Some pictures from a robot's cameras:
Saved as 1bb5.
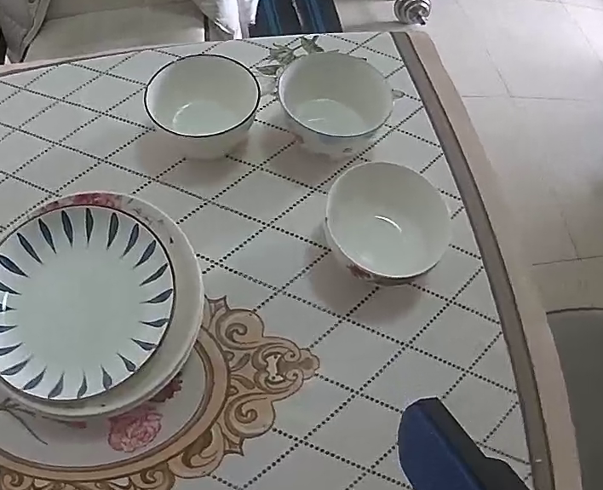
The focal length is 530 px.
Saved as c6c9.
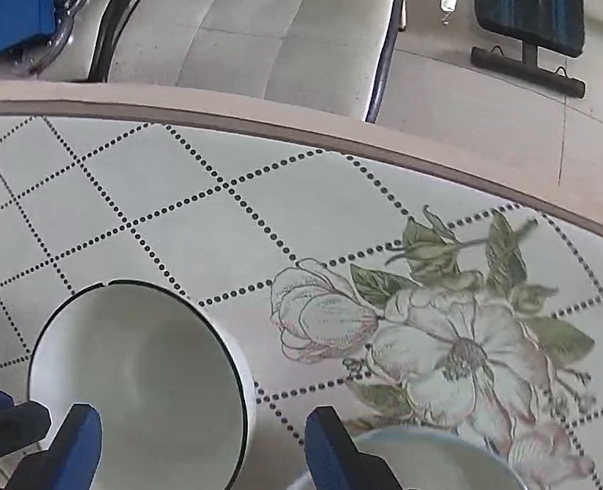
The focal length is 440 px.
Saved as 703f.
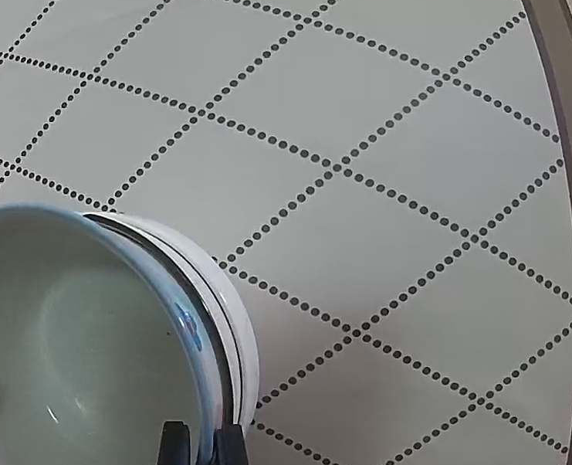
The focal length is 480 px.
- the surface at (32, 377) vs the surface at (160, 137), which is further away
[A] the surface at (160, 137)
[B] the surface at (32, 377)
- A
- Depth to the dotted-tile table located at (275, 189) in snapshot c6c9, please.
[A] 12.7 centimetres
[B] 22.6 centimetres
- B
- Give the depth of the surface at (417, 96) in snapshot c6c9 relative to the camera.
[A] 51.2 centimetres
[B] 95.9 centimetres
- B
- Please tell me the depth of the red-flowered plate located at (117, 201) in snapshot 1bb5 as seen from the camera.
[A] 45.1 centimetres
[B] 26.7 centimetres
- A
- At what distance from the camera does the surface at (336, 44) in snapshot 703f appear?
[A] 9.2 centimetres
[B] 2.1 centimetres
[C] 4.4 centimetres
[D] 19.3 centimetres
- D
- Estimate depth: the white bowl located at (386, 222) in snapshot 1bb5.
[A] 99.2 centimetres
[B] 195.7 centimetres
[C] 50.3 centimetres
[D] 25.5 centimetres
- C
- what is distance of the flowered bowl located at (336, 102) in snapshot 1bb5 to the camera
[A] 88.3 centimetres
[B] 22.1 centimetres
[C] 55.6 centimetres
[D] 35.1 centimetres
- C
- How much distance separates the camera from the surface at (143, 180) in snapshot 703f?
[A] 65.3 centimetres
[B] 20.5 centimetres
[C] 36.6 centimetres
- B
